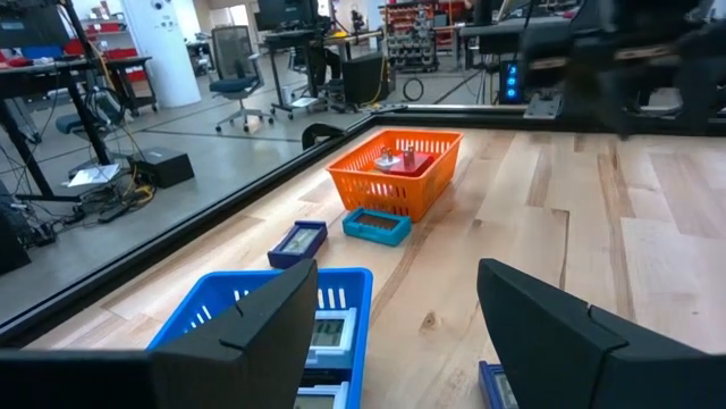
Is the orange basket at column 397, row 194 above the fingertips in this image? yes
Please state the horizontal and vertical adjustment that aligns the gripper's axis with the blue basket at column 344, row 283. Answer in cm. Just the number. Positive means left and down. (2.5, 6.9)
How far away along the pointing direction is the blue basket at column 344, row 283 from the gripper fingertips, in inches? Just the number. 4.2
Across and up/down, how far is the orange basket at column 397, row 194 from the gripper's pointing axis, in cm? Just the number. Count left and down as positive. (-2.1, 6.0)
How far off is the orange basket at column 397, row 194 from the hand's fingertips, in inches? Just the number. 10.6
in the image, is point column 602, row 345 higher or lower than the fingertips lower
